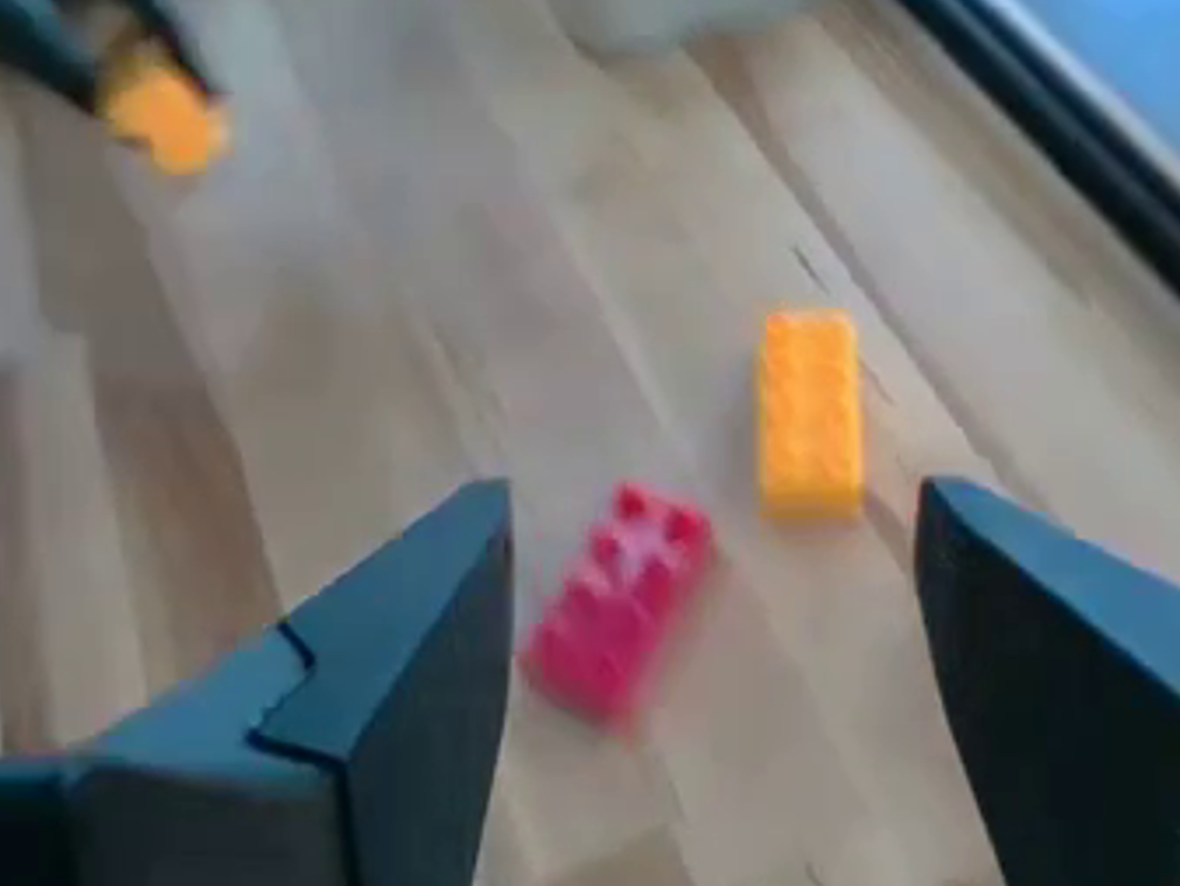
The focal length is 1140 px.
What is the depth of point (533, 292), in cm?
41.4
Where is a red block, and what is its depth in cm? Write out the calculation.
Pixel: (618, 597)
Edges: (564, 705), (677, 503)
Apparent size = sqrt((677 - 564)^2 + (705 - 503)^2) = 231 px
Actual size: about 6.6 cm
Distance from the camera = focal length * actual size / apparent size = 1140 * 6.6 / 231 = 32.6 cm
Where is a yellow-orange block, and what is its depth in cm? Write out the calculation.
Pixel: (807, 411)
Edges: (810, 309), (810, 523)
Apparent size = 523 - 309 = 214 px
Actual size: about 7.1 cm
Distance from the camera = focal length * actual size / apparent size = 1140 * 7.1 / 214 = 37.8 cm
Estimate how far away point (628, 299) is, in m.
0.410
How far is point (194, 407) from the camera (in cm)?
39.5
